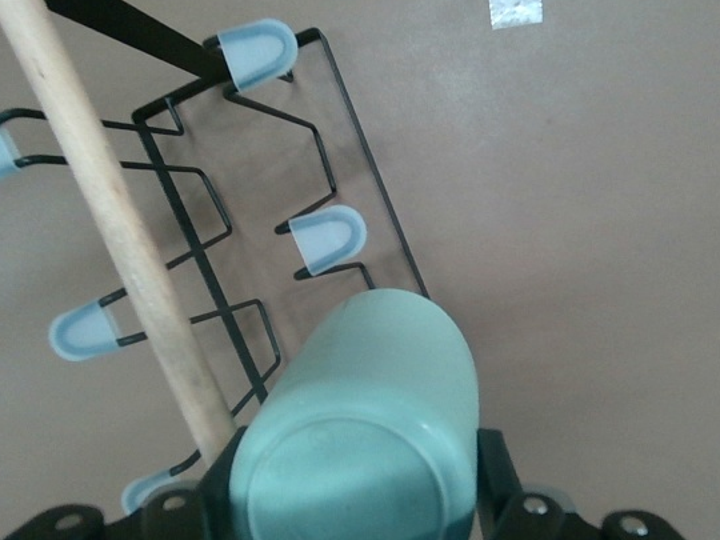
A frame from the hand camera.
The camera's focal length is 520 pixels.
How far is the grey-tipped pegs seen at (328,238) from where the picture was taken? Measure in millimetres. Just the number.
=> 179
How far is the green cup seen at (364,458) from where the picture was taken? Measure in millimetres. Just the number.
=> 110
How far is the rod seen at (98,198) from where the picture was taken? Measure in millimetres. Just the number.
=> 147
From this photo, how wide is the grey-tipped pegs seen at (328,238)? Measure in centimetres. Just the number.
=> 2.5
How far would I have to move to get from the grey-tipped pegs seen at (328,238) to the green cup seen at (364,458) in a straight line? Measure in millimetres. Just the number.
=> 88
